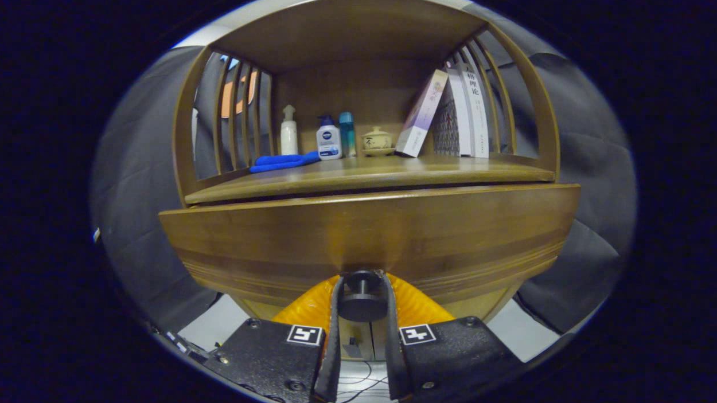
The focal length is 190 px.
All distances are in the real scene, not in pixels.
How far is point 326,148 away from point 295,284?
0.383 metres

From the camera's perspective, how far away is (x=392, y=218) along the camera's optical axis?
0.125 meters

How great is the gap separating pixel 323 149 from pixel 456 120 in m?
0.325

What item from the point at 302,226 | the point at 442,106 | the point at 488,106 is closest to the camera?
the point at 302,226

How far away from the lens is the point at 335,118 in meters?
0.459

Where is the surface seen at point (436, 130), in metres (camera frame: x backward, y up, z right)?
(-0.419, 0.215, 0.200)

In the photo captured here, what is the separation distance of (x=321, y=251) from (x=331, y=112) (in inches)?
18.01

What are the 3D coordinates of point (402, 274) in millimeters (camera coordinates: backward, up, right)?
(-141, -71, 37)

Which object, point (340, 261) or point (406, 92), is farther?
point (406, 92)

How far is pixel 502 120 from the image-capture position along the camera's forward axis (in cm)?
23.1

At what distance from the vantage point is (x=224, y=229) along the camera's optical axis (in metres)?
0.140

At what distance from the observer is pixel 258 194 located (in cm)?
15.6

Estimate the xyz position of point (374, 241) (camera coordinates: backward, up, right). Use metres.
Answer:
(-0.132, -0.033, 0.012)

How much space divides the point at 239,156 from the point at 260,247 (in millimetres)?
306

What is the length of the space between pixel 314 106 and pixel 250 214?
45.2 centimetres

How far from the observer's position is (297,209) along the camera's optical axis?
127 mm

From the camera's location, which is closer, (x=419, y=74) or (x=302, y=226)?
(x=302, y=226)

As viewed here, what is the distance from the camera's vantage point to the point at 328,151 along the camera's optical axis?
0.450 metres

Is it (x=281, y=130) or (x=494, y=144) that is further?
(x=281, y=130)

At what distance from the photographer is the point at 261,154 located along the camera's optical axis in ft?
1.376

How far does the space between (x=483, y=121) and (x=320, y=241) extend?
384 mm

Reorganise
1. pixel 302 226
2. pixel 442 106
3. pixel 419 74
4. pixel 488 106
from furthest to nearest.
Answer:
pixel 419 74
pixel 442 106
pixel 488 106
pixel 302 226

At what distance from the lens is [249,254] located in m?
0.147
